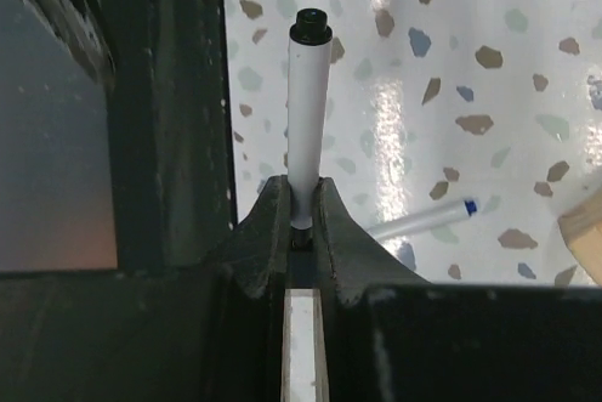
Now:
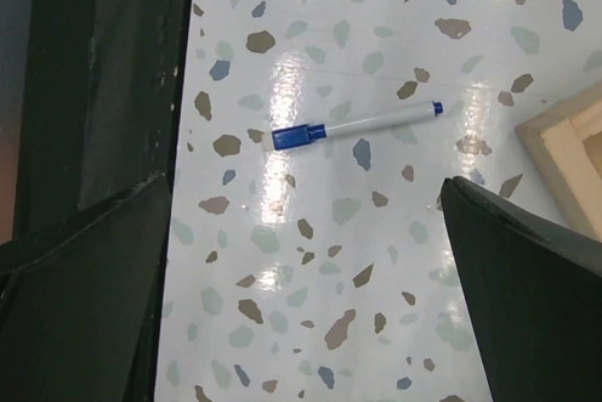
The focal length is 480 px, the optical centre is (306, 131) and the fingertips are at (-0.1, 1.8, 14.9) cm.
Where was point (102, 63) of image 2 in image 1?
[169, 195]
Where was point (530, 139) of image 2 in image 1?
[567, 241]
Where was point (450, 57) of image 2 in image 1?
[477, 153]
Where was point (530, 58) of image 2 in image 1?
[563, 145]
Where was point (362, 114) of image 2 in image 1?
[399, 218]
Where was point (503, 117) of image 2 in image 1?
[543, 208]
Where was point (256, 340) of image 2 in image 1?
out of view
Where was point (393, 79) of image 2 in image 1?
[424, 181]
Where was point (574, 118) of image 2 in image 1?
out of view
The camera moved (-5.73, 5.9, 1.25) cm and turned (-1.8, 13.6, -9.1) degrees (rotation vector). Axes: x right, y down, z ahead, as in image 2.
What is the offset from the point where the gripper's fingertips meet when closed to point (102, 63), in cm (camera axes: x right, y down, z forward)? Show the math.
Same point in image 1: (169, 195)
Lens distortion: small
With the camera's turn undone = (169, 195) rotated by (1.8, -13.6, 9.1) degrees = (27, 151)
Parallax in y = 151 - 63 = 88 px
Pixels from centre = 151 - 131 = 20 px
Depth = (focal length · move down - pixels from centre · move ahead) / parallax = (480 · 5.9 - 20 · 1.25) / 88 = (2832 - 25) / 88 = 2807 / 88 = 31.9 cm
Right of the camera ≈ -13.7 cm
Down from the camera ≈ -4.5 cm
Offset = (right, down, depth) - fingertips = (-13.7, -4.5, 31.9) - (-0.1, 1.8, 14.9) = (-13.6, -6.3, 17.0) cm
Between the fingers? no
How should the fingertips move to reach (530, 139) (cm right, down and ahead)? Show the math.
Same point in image 1: (567, 241)
Lens distortion: small
With the camera's turn undone = (567, 241) rotated by (1.8, -13.6, 9.1) degrees = (416, 244)
Parallax in x = 416 - 530 = -114 px
Pixels from centre = 416 - 306 = 110 px
Depth = (focal length · move right - pixels from centre · move ahead) / parallax = (480 · (-5.73) - 110 · 1.25) / (-114) = (-2750.4 - 137.5) / (-114) = -2887.9 / (-114) = 25.3 cm
Right of the camera = (x - centre x) · depth / focal length = (530 - 306) · 25.3 / 480 = 11.8 cm
Down from the camera = (y - centre y) · depth / focal length = (139 - 131) · 25.3 / 480 = 0.4 cm
Offset = (right, down, depth) - fingertips = (11.8, 0.4, 25.3) - (-0.1, 1.8, 14.9) = (11.9, -1.4, 10.4) cm
Between the fingers? no
